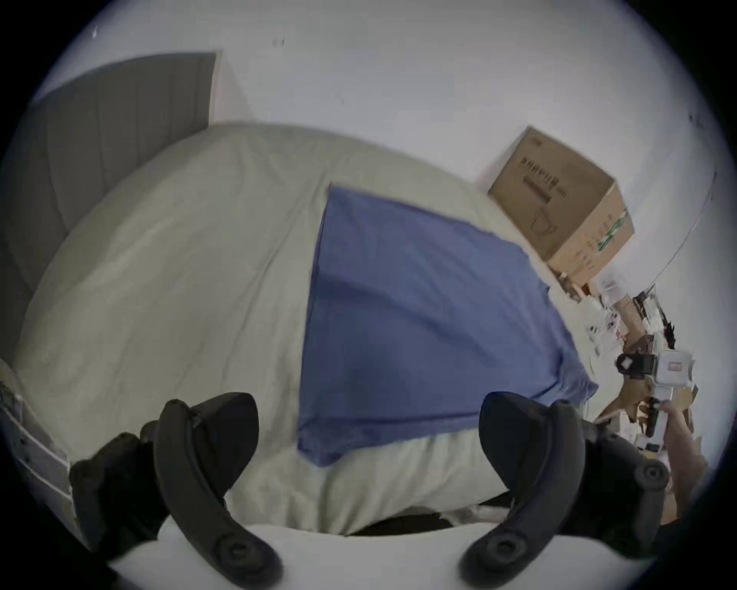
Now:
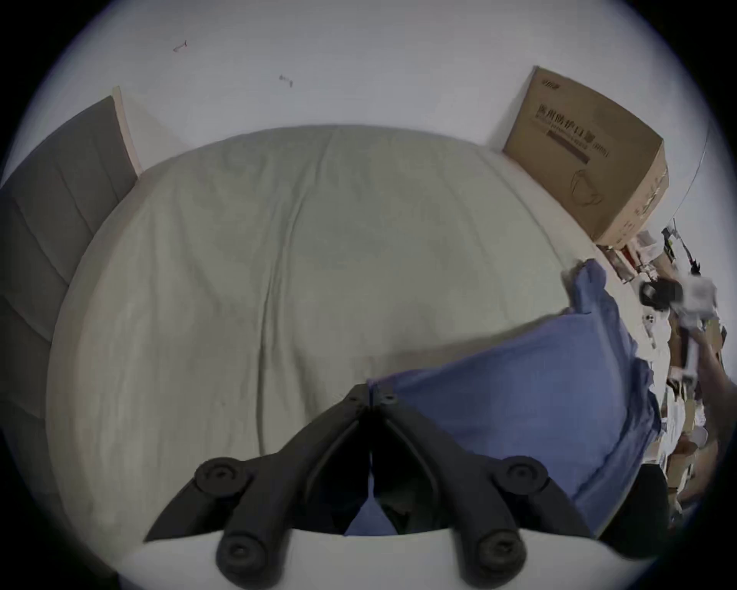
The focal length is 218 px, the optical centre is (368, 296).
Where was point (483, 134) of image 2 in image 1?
[473, 173]
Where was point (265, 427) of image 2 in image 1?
[296, 227]
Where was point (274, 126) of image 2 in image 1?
[321, 129]
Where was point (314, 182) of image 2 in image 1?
[344, 164]
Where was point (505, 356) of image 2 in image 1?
[429, 247]
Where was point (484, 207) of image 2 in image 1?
[445, 204]
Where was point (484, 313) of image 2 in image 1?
[422, 233]
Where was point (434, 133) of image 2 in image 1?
[433, 164]
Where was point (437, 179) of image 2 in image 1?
[419, 184]
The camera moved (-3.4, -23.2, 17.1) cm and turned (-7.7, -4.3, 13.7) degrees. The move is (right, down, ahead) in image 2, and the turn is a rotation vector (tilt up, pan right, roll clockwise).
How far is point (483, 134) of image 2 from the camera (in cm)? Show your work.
In image 1: (473, 173)
Lens distortion: too large to triangulate
Depth ≈ 67.4 cm
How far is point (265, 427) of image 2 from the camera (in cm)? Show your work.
In image 1: (296, 227)
Lens distortion: too large to triangulate
Depth ≈ 14.5 cm
